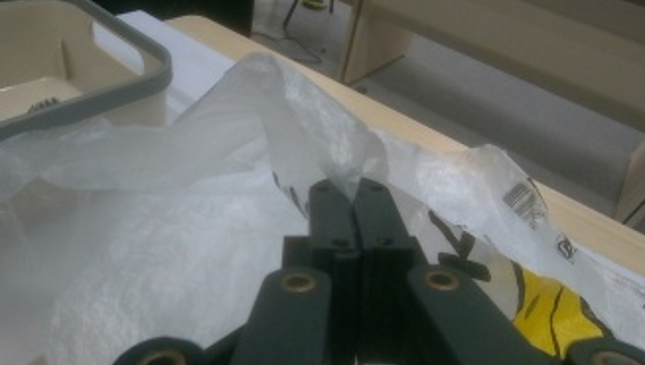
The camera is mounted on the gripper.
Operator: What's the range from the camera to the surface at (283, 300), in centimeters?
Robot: Around 6.5 centimeters.
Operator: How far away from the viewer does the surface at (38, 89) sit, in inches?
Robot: About 15.7 inches.
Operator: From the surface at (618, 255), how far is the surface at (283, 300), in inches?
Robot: Estimated: 17.7 inches.
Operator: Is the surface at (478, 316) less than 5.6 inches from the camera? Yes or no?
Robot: Yes
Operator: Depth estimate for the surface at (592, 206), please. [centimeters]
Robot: Looks like 162.0 centimeters.
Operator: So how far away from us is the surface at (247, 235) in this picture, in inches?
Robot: 11.8 inches, roughly.
